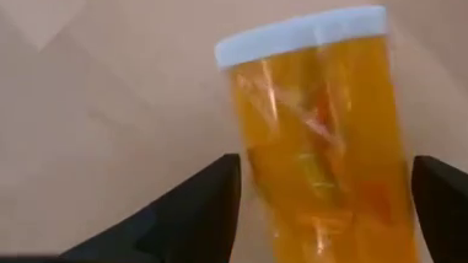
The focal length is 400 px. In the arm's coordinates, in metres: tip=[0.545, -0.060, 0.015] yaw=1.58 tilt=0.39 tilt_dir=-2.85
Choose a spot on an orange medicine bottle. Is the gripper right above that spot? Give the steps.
Orange medicine bottle: pixel (322, 156)
Going straight down, the gripper lands at: (331, 175)
Offset right in the image ≈ -0.002 m
Offset up in the image ≈ 0.007 m
Image right, in the arm's axes = (cos(yaw), sin(yaw)) = (cos(1.58), sin(1.58)) = (-0.009, 1.000)
Image up, in the arm's axes = (-sin(yaw), cos(yaw)) = (-1.000, -0.009)
Move = offset right · image right + offset up · image up = -0.002 · (-0.009, 1.000) + 0.007 · (-1.000, -0.009) = (-0.007, -0.002) m
Goal = tip + move = (0.545, -0.060) + (-0.007, -0.002) = (0.538, -0.062) m
Length of the move = √((-0.007)² + (-0.002)²) = 0.007 m
Lined up (within 0.02 m)? 0.007 < 0.02, so yes
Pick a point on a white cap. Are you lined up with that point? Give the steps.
White cap: pixel (299, 32)
Going straight down, the gripper lands at: (331, 175)
Offset right in the image ≈ -0.007 m
Offset up in the image ≈ 0.035 m
Image right, in the arm's axes = (cos(yaw), sin(yaw)) = (cos(1.58), sin(1.58)) = (-0.009, 1.000)
Image up, in the arm's axes = (-sin(yaw), cos(yaw)) = (-1.000, -0.009)
Move = offset right · image right + offset up · image up = -0.007 · (-0.009, 1.000) + 0.035 · (-1.000, -0.009) = (-0.035, -0.007) m
Goal = tip + move = (0.545, -0.060) + (-0.035, -0.007) = (0.510, -0.067) m
Length of the move = √((-0.035)² + (-0.007)²) = 0.036 m
Lined up (within 0.02 m)? 0.036 ≥ 0.02, so no
